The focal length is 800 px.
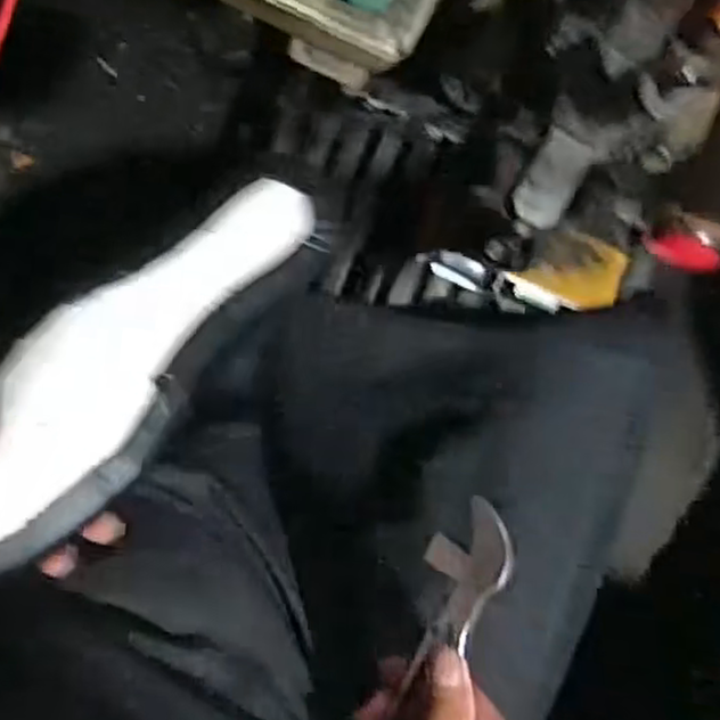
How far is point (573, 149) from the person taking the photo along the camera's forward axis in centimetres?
64.8

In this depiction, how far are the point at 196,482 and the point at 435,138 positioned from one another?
29.91 inches

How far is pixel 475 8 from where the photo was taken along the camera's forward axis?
1077mm

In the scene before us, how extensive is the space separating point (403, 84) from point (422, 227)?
0.670ft

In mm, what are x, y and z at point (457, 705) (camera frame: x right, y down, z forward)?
(43, 172, 437)

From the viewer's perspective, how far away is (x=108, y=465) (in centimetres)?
37.7

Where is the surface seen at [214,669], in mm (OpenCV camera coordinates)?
(-89, 176, 472)

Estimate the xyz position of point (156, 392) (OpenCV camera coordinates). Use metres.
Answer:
(-0.103, 0.014, 0.385)

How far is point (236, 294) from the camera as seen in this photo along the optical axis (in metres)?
0.416

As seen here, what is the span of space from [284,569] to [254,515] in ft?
0.127

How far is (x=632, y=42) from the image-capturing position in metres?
0.644

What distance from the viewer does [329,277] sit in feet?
3.858

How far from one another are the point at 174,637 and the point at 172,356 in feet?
0.597

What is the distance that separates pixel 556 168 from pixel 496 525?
1.061 ft

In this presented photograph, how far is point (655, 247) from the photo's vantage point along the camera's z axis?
907mm

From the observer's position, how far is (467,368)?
0.640 meters

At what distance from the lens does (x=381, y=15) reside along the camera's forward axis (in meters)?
0.597
